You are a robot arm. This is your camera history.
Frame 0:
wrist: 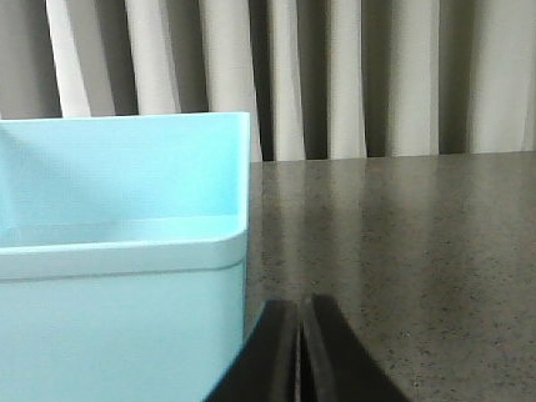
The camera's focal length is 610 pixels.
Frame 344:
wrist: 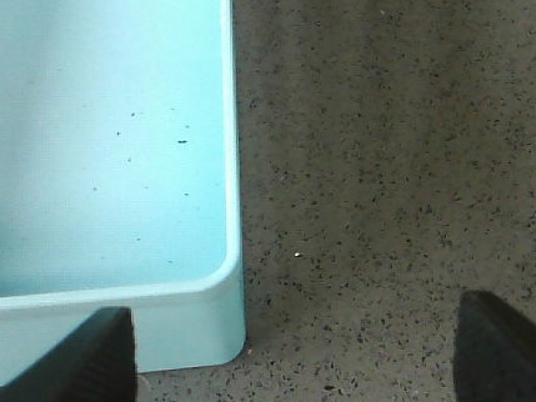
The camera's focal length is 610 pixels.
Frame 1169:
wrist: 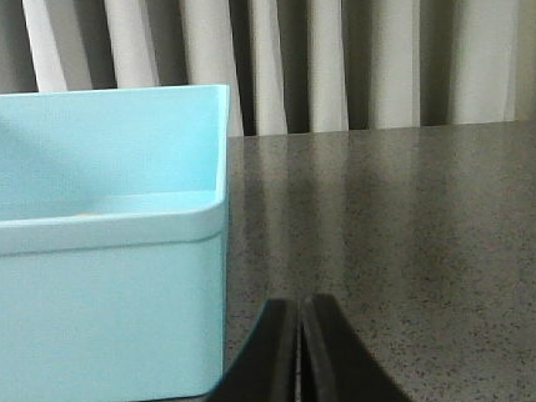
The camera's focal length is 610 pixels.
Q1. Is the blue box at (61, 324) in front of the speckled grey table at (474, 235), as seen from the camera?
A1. Yes.

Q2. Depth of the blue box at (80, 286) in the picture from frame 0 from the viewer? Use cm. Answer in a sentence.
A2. That's 27.6 cm.

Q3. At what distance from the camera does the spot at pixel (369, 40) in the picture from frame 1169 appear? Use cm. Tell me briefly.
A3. 74.4 cm.

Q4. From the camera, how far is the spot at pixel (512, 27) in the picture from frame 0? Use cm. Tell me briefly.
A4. About 70.9 cm from the camera.

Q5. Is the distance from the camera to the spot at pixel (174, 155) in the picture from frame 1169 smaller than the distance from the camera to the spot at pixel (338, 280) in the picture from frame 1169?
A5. No.

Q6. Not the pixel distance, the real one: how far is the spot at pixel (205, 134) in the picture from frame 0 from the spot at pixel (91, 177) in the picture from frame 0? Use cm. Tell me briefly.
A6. About 11.2 cm.

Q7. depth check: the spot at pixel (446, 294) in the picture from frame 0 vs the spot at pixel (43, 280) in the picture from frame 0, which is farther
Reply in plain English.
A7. Probably the spot at pixel (446, 294) in the picture from frame 0.

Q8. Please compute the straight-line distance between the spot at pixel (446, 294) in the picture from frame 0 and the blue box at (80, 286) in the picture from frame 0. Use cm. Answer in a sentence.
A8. I'd say 25.7 cm.

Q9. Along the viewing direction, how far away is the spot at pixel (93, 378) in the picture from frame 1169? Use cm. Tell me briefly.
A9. 29.8 cm from the camera.

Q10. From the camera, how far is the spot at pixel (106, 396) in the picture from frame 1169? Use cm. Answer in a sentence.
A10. It's 30.3 cm away.

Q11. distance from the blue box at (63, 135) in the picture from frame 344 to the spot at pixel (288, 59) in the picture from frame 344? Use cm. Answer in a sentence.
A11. I'd say 14.8 cm.

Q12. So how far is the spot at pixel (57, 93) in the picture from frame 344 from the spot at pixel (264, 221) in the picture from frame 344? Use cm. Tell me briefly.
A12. Just about 16.3 cm.

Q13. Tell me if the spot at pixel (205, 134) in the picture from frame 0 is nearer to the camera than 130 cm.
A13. Yes.

